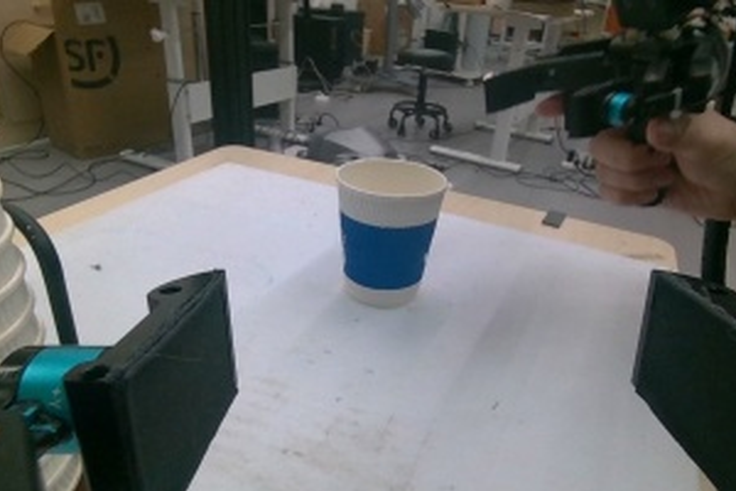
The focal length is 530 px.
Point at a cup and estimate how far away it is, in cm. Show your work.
Position in the image: (371, 236)
Edge pixels: (358, 299), (398, 160)
Apparent size = √((398 - 358)² + (299 - 160)²) = 145 px
True size ≈ 10.7 cm
Depth = focal length · true size / apparent size = 530 · 10.7 / 145 = 39.1 cm
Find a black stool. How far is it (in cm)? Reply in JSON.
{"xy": [425, 57], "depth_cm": 296.3}
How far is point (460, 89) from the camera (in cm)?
422.2
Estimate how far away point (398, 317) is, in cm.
38.9
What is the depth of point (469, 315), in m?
0.399
